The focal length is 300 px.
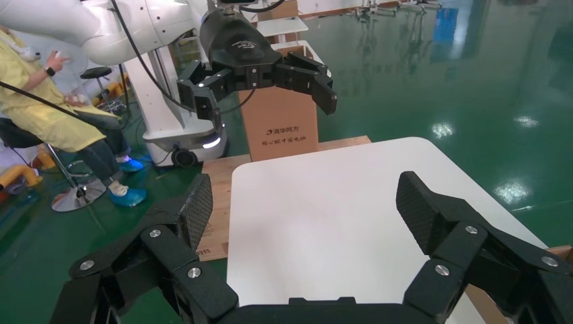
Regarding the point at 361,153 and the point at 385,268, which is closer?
the point at 385,268

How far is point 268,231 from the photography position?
0.61 meters

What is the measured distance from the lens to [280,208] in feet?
2.18

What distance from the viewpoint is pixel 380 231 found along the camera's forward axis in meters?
0.60

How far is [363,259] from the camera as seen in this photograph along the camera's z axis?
0.54 meters

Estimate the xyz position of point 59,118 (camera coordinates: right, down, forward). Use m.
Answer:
(-1.311, -0.269, 1.673)

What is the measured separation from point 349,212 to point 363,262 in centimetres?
13.0

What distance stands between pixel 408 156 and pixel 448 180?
122 millimetres

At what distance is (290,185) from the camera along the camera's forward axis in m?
0.73

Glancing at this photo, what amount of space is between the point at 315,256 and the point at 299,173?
0.853 ft

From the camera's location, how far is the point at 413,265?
52.9cm

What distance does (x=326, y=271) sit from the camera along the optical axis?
0.53 m

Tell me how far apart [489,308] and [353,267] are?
0.697 ft

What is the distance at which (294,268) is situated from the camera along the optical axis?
1.744ft

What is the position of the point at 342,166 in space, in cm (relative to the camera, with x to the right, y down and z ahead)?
(14.3, 0.3, 78.5)

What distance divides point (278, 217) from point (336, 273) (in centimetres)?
17.7

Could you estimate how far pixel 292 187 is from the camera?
2.368 ft

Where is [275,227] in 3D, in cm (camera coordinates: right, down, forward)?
(-2.7, 13.0, 61.8)

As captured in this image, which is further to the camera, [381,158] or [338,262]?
[381,158]

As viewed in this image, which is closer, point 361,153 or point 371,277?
point 371,277

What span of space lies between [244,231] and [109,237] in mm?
1655
